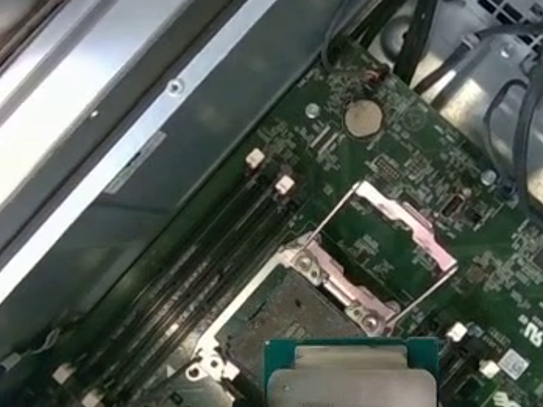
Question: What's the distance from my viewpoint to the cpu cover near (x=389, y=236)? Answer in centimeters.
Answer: ~32.7 cm

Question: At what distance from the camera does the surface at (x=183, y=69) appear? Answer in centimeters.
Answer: ~18.9 cm

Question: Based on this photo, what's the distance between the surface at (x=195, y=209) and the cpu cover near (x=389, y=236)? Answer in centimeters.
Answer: ~10.4 cm

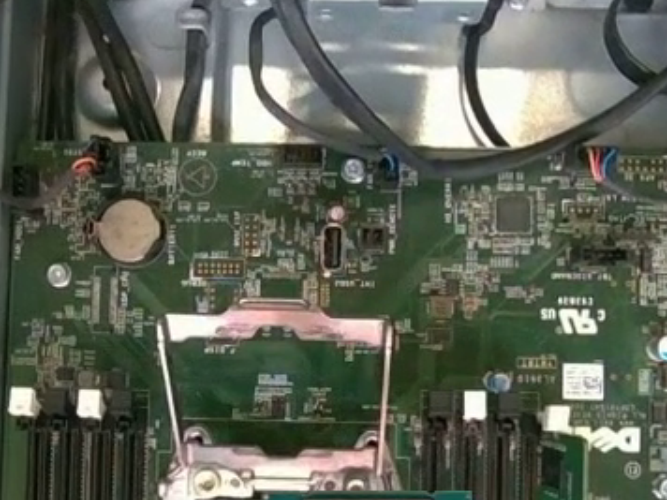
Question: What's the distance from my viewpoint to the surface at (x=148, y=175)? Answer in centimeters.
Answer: ~24.4 cm

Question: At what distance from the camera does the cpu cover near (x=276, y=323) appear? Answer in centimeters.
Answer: ~23.3 cm

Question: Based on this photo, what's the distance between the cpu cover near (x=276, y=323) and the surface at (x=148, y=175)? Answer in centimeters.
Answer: ~6.4 cm

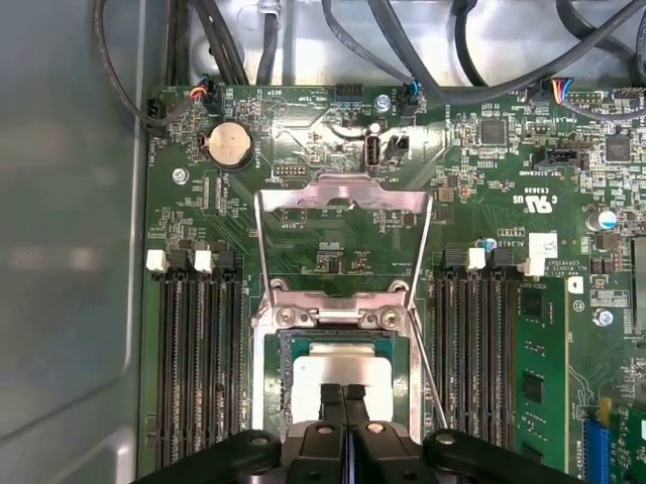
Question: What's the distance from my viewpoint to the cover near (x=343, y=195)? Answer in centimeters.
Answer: ~17.7 cm

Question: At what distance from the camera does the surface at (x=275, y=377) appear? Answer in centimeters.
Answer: ~17.9 cm

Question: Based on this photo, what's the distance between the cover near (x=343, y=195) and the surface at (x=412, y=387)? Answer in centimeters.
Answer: ~9.1 cm

